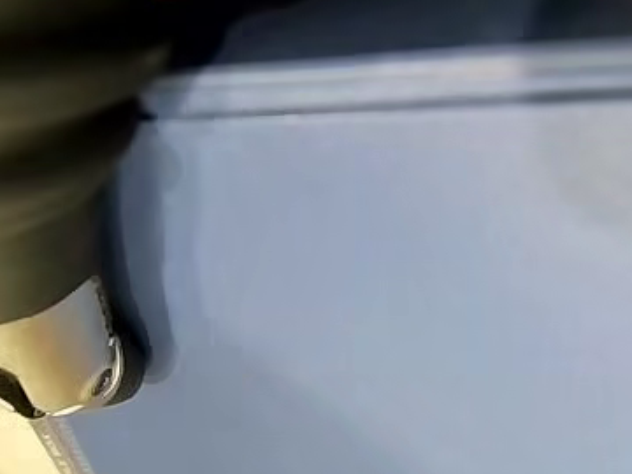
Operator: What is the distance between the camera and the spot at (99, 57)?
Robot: 8.3 centimeters.
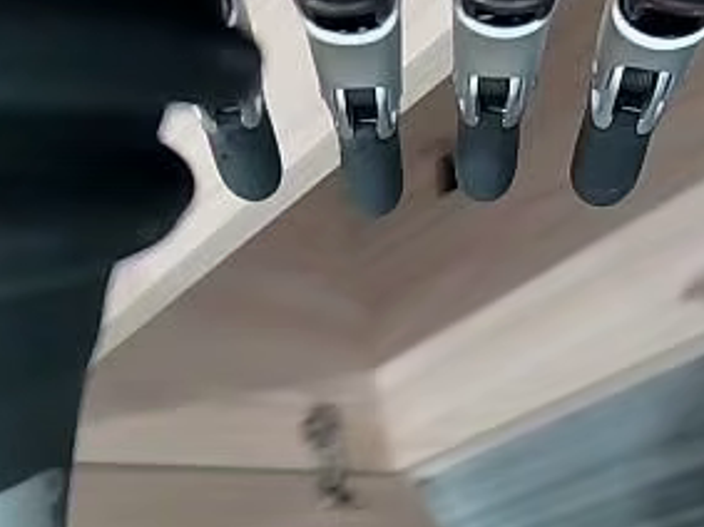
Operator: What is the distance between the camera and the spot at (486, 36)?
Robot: 13.7 centimeters.
